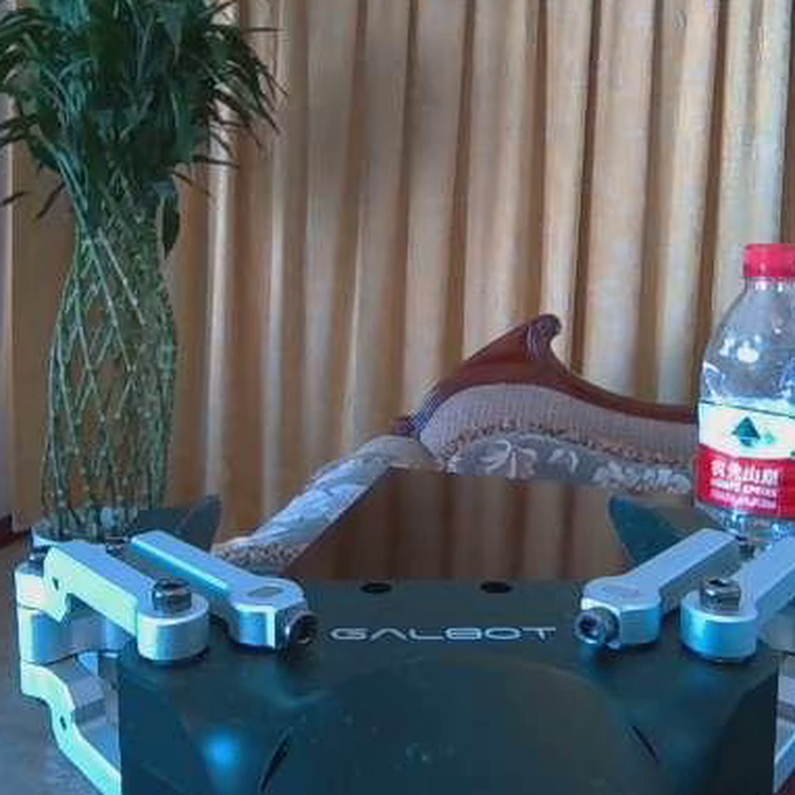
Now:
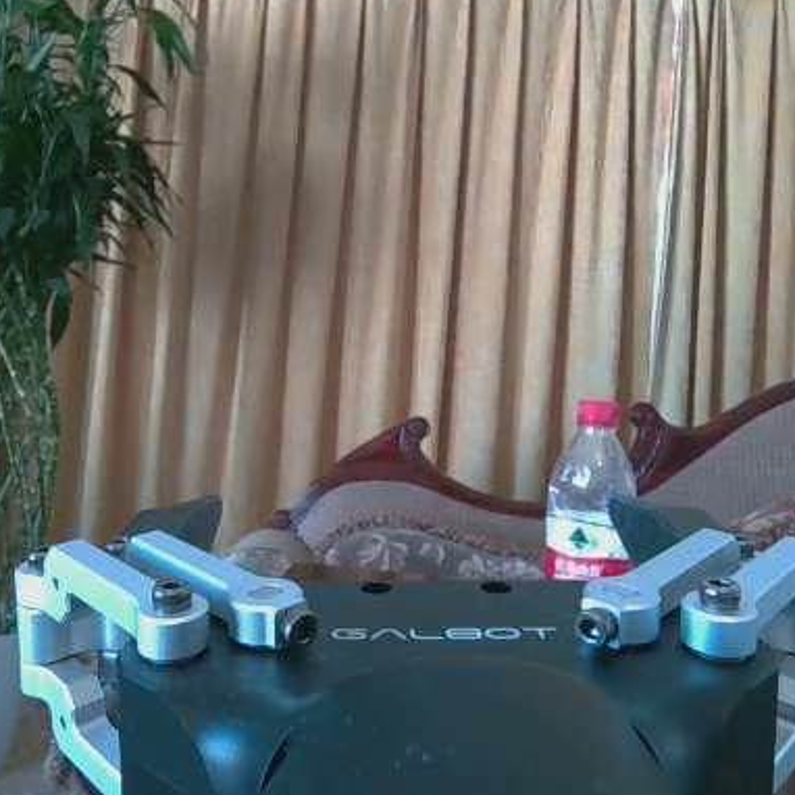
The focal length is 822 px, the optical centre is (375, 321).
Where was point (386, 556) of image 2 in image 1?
[513, 463]
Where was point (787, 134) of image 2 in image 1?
out of view
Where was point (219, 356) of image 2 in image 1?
[337, 260]
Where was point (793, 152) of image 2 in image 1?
out of view
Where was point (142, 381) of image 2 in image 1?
[261, 289]
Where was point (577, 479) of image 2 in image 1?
[744, 353]
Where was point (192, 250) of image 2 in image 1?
[304, 150]
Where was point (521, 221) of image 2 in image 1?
[662, 95]
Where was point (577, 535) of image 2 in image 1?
[744, 428]
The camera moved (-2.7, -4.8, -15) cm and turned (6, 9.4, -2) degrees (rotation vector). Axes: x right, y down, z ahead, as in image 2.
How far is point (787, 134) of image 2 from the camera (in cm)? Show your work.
In image 1: out of view, so can't triangulate
Depth ≈ 260.6 cm
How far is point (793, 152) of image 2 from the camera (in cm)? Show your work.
In image 1: out of view, so can't triangulate
Depth ≈ 260.3 cm
